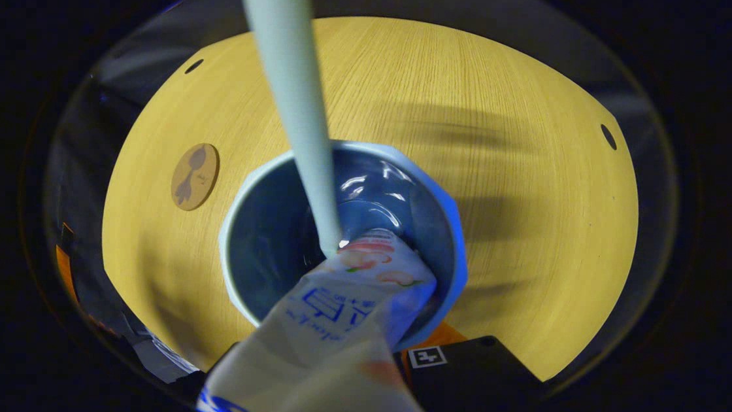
Looking at this photo, what's the depth of pixel (499, 305) (millimetres)? Just the number.
139
Judging by depth only, is pixel (376, 123) nearer to the viewer than pixel (470, 285)? Answer yes or no.
no
is pixel (199, 296) further away than 330 mm from cam
Answer yes or no.
no
Compare pixel (274, 135) with pixel (475, 206): which one is closer to the camera?
pixel (475, 206)
